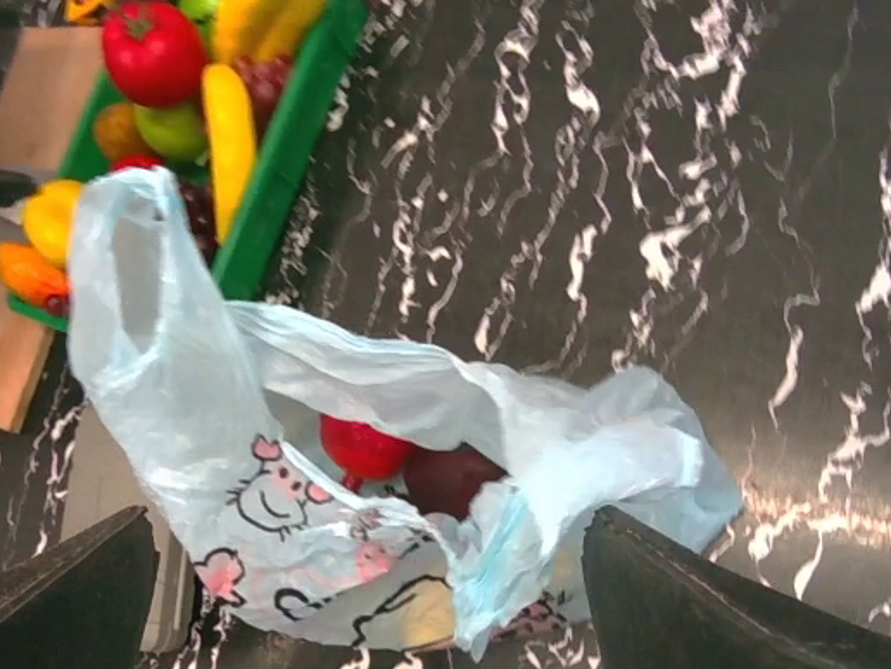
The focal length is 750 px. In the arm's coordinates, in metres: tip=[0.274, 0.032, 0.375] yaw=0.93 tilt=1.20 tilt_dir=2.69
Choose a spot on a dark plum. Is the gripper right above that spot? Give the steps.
Dark plum: at (453, 476)
Where the gripper would land: (627, 597)
Gap right in the image ≈ -0.089 m
Gap up in the image ≈ 0.074 m
Image right, in the arm's axes = (cos(yaw), sin(yaw)) = (cos(0.93), sin(0.93)) = (0.598, 0.802)
Image up, in the arm's axes = (-sin(yaw), cos(yaw)) = (-0.802, 0.598)
Move = gap right × image right + gap up × image up = -0.089 × (0.598, 0.802) + 0.074 × (-0.802, 0.598) = (-0.113, -0.027) m
New position = tip + move = (0.274, 0.032) + (-0.113, -0.027) = (0.161, 0.005) m
Distance to move = √((-0.113)² + (-0.027)²) = 0.116 m
Lined up (within 0.02 m)? 0.116 ≥ 0.02, so no
